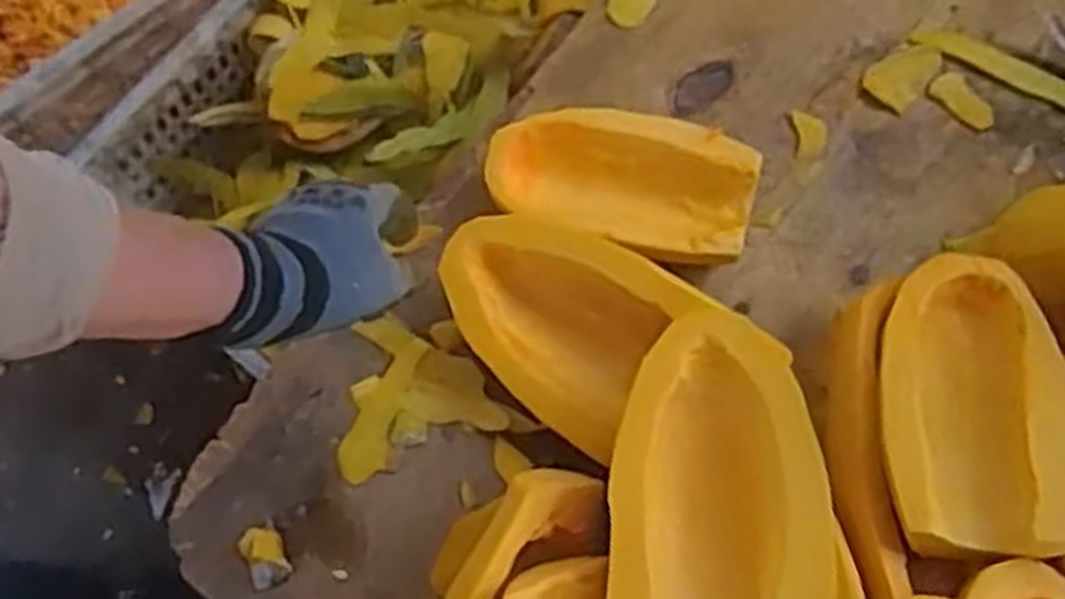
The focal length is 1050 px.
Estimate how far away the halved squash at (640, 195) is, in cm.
75.9
